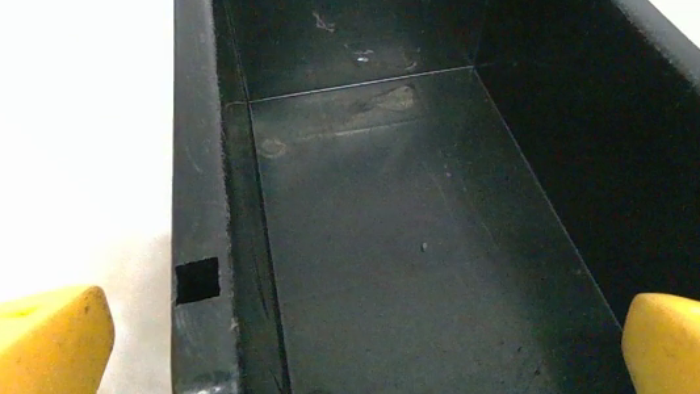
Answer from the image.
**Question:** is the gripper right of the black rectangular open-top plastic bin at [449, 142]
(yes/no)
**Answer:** No.

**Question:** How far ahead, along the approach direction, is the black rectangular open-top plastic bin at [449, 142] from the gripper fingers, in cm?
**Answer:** 11.0 cm.

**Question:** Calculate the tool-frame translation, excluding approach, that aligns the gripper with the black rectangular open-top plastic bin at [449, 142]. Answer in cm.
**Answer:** Right: 3.2 cm, down: 2.2 cm.

